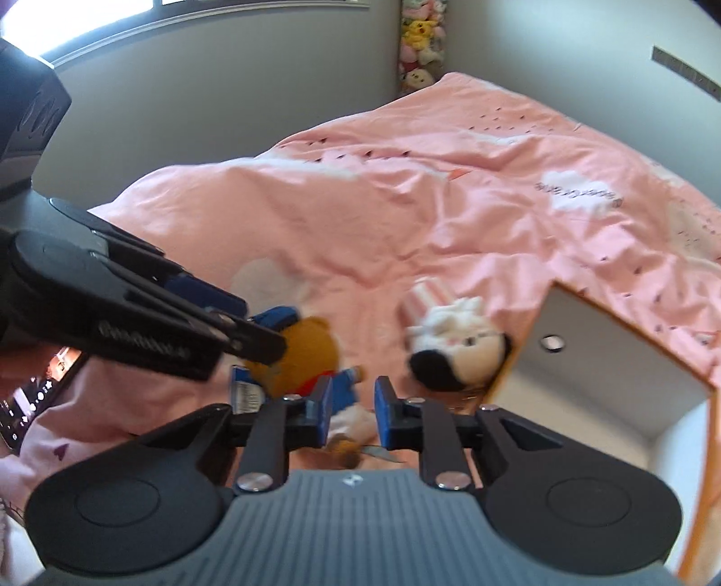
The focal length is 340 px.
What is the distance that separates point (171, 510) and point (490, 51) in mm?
2087

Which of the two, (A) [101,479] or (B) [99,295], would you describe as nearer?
(A) [101,479]

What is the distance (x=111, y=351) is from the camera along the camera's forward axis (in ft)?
0.272

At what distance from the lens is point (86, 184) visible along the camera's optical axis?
0.931 metres

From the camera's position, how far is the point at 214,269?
25.4 centimetres

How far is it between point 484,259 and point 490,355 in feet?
0.513

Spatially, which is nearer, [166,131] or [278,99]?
[166,131]

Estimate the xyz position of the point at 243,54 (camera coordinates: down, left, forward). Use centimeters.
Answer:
(-103.8, 46.9, 107.4)

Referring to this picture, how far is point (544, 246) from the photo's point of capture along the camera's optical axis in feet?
1.331

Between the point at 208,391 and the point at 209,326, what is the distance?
0.139 m

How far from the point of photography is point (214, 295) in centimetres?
17.7

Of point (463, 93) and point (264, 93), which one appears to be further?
point (264, 93)

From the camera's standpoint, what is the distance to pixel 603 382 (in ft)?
0.844

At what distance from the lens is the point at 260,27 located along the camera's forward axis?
102.9 centimetres

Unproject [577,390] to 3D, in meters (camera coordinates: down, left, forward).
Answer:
(0.090, -0.228, 0.286)

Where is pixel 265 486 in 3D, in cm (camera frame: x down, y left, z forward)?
(3.2, 1.6, 5.2)

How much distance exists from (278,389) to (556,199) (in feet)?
1.807

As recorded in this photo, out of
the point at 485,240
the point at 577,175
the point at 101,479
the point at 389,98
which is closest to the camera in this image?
the point at 101,479

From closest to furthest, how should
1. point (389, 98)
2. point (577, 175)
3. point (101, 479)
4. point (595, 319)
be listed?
point (101, 479) → point (595, 319) → point (577, 175) → point (389, 98)

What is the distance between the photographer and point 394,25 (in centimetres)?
144.1

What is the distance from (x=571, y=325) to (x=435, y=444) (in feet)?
0.825

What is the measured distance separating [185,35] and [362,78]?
1.016 m

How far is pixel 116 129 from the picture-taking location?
0.904m
